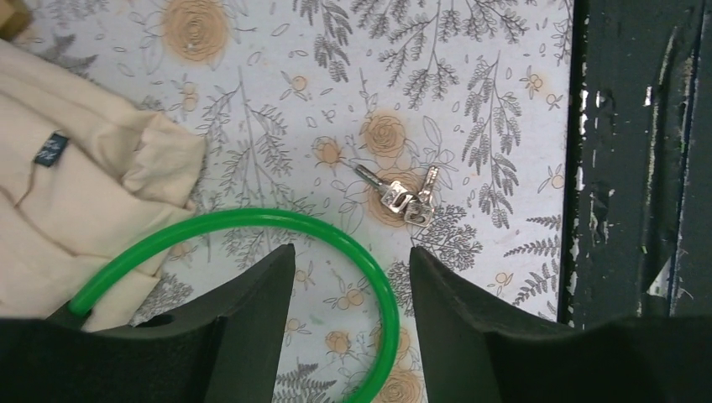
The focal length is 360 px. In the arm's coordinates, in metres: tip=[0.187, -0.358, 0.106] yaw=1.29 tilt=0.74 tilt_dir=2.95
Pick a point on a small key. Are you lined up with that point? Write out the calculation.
Small key: at (396, 196)
Going straight down, the gripper lands at: (365, 213)
Error right in the picture ≈ 0.020 m
Error up in the picture ≈ 0.012 m
Picture right, in the arm's axes = (cos(yaw), sin(yaw)) = (cos(1.29), sin(1.29)) = (0.277, 0.961)
Picture up, in the arm's axes = (-sin(yaw), cos(yaw)) = (-0.961, 0.277)
Move = error right × picture right + error up × picture up = 0.020 × (0.277, 0.961) + 0.012 × (-0.961, 0.277) = (-0.006, 0.023) m
New position = tip + move = (0.187, -0.358) + (-0.006, 0.023) = (0.181, -0.335) m
Length of the move = √((-0.006)² + 0.023²) = 0.024 m
Lined up (within 0.02 m)? 0.024 ≥ 0.02, so no
